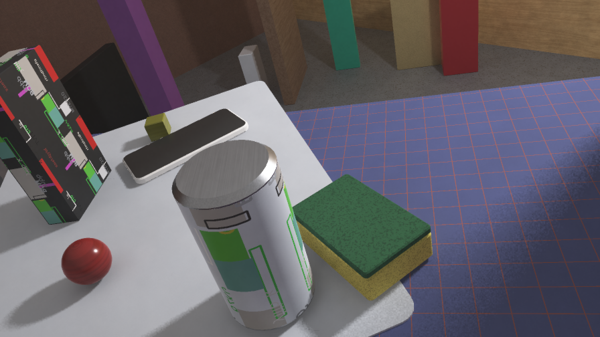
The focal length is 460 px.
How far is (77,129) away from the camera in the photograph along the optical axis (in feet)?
1.643

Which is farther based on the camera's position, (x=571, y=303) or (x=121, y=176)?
(x=121, y=176)

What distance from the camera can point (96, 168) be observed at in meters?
0.525

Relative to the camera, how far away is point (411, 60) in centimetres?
266.9

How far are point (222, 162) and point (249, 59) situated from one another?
8.105 feet

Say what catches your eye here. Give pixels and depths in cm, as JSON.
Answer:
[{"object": "box", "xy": [47, 138], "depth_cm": 45.3}, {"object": "sponge", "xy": [363, 235], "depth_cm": 33.3}, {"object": "block", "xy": [157, 126], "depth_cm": 58.0}, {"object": "phone", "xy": [183, 145], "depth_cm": 54.8}]

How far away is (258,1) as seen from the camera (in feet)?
7.631

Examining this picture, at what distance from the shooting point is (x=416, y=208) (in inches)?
15.33

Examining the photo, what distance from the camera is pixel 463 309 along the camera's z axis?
303 mm

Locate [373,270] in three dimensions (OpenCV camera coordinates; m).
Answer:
(0.049, 0.068, 0.306)

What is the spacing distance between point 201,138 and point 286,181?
15.0 cm

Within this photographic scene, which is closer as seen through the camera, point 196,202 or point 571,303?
point 196,202

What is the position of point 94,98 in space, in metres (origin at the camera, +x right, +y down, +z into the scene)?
(-1.104, -0.375, 2.459)

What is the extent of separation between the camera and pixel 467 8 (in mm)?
2301

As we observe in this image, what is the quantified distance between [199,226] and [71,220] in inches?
11.18

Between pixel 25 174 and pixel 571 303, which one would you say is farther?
pixel 25 174

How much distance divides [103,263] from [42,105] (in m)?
0.181

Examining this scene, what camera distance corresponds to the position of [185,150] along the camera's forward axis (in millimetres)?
538
